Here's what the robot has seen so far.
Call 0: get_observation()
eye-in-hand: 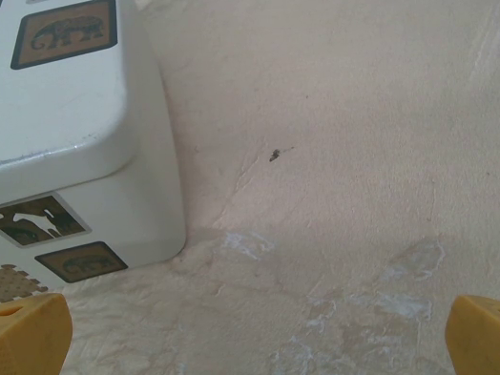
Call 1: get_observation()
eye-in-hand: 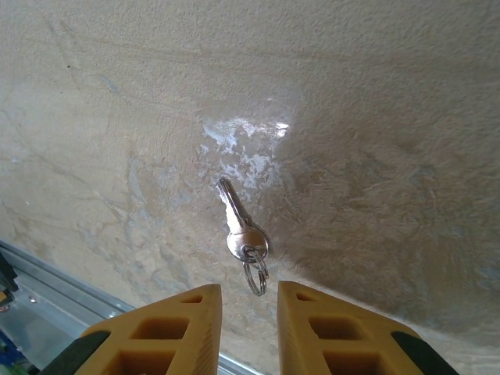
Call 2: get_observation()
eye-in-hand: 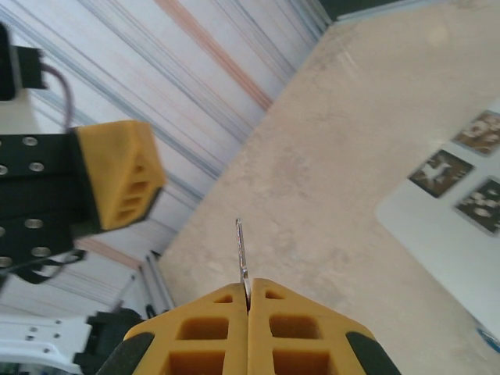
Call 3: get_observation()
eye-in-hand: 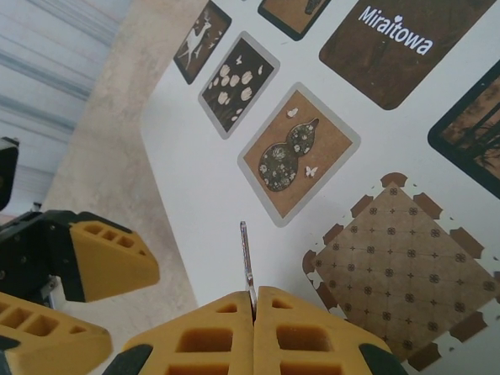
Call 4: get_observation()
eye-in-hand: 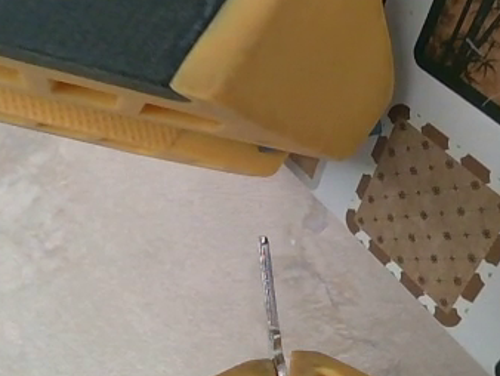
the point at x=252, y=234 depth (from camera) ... 8.7 inches
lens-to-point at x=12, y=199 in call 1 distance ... 8.0 inches
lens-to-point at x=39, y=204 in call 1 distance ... 7.2 inches
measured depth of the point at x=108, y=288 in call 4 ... 8.7 inches
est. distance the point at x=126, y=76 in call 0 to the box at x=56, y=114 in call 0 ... 1.0 inches
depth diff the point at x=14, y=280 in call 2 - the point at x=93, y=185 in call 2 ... 18.9 inches
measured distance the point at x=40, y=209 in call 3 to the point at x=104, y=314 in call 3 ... 15.2 inches
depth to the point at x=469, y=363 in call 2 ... 10.0 inches
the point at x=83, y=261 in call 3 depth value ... 8.6 inches
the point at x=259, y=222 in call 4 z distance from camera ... 8.8 inches
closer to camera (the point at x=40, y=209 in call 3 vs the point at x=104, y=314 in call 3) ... the point at x=104, y=314 in call 3
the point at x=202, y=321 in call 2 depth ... 2.9 inches
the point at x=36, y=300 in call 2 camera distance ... 26.9 inches
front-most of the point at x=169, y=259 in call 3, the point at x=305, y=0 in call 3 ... the point at x=305, y=0 in call 3
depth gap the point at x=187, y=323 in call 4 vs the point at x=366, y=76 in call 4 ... 5.0 inches
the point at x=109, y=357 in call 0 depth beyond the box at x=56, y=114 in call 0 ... 1.4 inches
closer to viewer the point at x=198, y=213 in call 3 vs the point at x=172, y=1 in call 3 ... the point at x=198, y=213 in call 3
